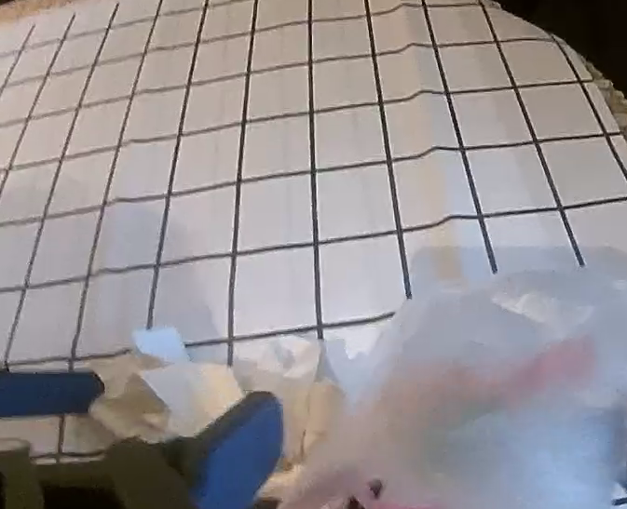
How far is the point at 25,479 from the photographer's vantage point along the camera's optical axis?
0.269 feet

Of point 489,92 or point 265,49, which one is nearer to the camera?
point 489,92

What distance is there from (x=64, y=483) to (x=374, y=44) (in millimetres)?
341

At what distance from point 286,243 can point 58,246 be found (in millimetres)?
116

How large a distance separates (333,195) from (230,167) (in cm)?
5.7

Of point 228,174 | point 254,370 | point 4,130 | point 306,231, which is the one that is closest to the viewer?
point 254,370

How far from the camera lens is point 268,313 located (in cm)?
27.4

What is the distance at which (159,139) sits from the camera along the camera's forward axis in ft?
1.179

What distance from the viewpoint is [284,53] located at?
1.280 feet

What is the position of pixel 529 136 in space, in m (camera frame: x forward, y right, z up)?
(0.314, 0.101, 0.056)

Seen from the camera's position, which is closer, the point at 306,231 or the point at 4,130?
the point at 306,231

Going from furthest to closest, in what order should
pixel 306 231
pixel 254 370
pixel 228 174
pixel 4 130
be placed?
pixel 4 130 > pixel 228 174 > pixel 306 231 > pixel 254 370

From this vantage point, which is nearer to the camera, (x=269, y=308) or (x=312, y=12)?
(x=269, y=308)

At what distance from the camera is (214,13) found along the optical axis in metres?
0.436

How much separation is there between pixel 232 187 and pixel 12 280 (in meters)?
0.117

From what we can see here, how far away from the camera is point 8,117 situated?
0.406 metres

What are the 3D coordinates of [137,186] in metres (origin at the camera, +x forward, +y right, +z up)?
(0.338, -0.089, 0.033)

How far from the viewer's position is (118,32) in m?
0.446

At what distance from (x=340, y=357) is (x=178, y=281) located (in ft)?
0.270

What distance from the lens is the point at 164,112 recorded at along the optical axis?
0.375 metres

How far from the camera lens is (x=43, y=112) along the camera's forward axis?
40.0 cm

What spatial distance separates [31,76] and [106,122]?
10.3 centimetres

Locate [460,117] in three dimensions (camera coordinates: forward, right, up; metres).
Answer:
(0.330, 0.071, 0.067)
